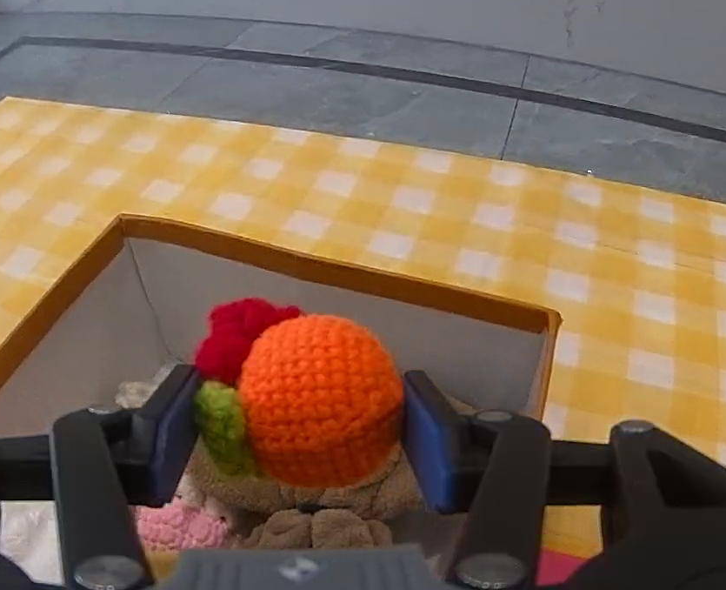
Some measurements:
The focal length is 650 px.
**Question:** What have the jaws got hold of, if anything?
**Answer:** An orange crocheted toy with red and green parts

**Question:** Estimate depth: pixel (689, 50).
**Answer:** Its depth is about 1386 millimeters.

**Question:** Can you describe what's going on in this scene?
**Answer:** A robot gripper with dark jaws holds a crocheted toy in orange, red and green over an open box with brown edges. Other soft items, in brown, pink and white, are visible below it. The box sits on a yellow and white checked surface, with grey tiles beyond.

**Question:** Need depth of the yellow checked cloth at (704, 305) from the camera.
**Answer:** It's about 402 millimeters away.

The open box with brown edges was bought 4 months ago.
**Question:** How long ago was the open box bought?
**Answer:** 4 months ago

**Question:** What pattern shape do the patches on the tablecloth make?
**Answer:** Squares, in a checked pattern

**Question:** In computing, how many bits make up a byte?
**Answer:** Eight bits

